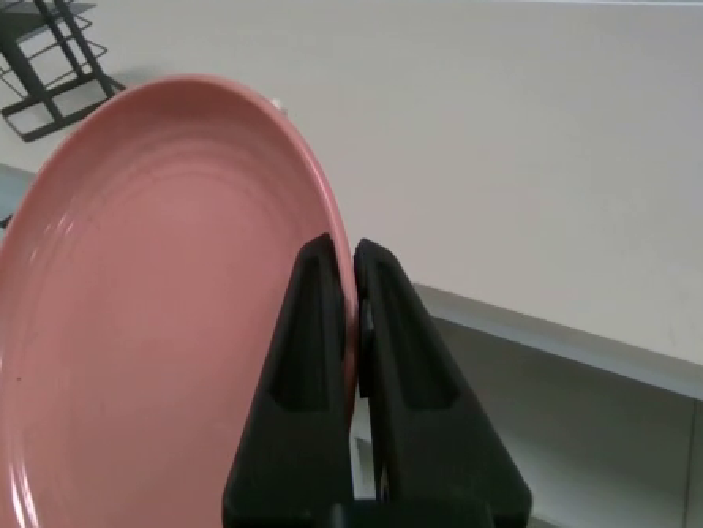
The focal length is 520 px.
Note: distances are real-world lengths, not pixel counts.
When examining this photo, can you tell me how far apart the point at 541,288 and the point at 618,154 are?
0.588 ft

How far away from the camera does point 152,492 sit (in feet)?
0.473

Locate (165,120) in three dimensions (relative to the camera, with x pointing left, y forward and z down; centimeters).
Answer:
(5.8, 15.6, -4.5)

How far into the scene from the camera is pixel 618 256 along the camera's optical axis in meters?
0.384

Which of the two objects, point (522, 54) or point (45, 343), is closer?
point (45, 343)

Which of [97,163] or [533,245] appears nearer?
[97,163]

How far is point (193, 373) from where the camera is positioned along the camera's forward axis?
147 mm

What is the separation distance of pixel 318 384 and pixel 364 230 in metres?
0.350

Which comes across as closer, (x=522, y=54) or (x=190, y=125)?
(x=190, y=125)

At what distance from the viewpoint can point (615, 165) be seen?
45.7 cm

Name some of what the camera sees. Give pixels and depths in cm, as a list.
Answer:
- plate (139, 315): 16.0 cm

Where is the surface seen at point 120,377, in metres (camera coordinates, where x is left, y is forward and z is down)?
(0.075, 0.160, 0.037)

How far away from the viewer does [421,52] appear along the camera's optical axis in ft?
2.104

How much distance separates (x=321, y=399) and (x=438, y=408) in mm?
18

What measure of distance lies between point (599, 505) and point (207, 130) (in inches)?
24.83

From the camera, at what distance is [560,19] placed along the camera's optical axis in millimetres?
665

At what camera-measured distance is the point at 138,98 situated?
154mm

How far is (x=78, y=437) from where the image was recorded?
0.534 ft
